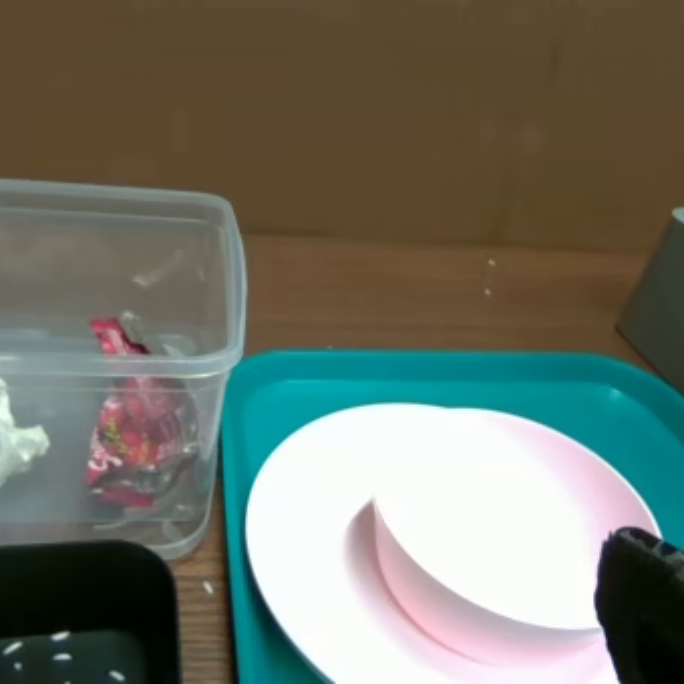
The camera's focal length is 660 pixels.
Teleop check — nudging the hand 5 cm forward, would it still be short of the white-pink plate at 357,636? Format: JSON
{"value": true}

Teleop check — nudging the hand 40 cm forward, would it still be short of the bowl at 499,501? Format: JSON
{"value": false}

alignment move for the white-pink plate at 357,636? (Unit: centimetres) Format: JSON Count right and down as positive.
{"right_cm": 2.7, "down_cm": 15.1}

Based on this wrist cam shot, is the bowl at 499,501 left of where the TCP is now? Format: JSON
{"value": false}

